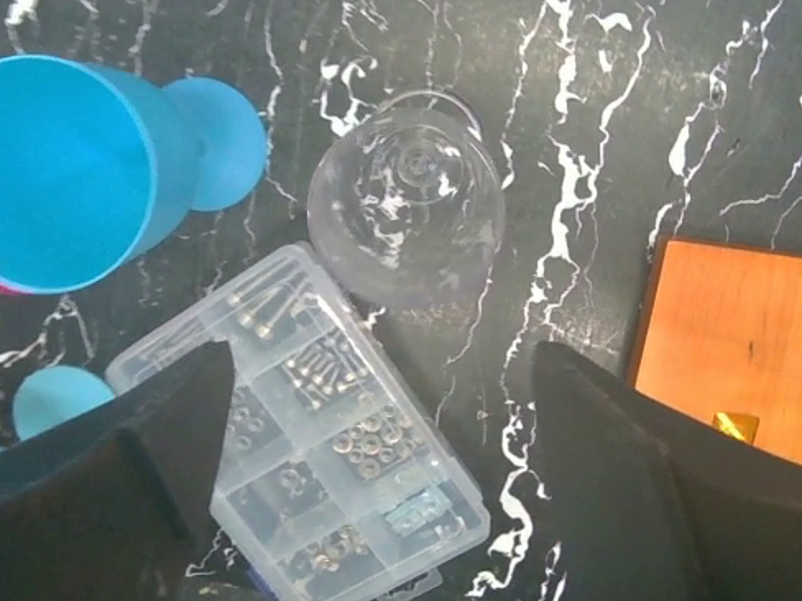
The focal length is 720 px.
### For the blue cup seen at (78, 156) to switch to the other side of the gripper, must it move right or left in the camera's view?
right

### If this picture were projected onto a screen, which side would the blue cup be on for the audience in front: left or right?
left

